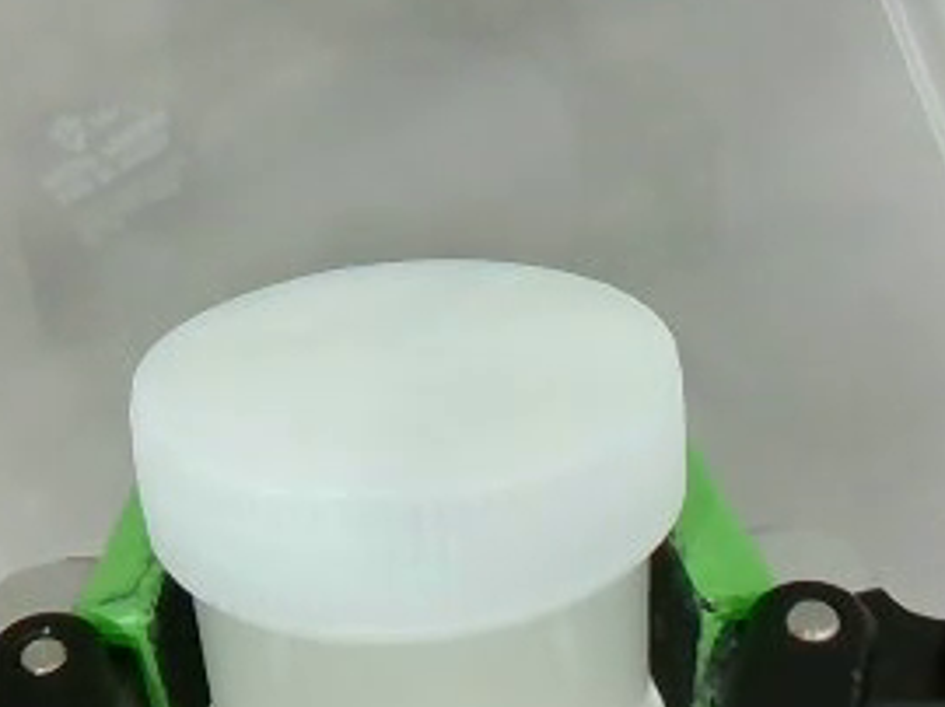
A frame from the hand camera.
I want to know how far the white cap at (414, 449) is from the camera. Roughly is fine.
Approximately 5 in

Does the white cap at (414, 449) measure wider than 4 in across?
No

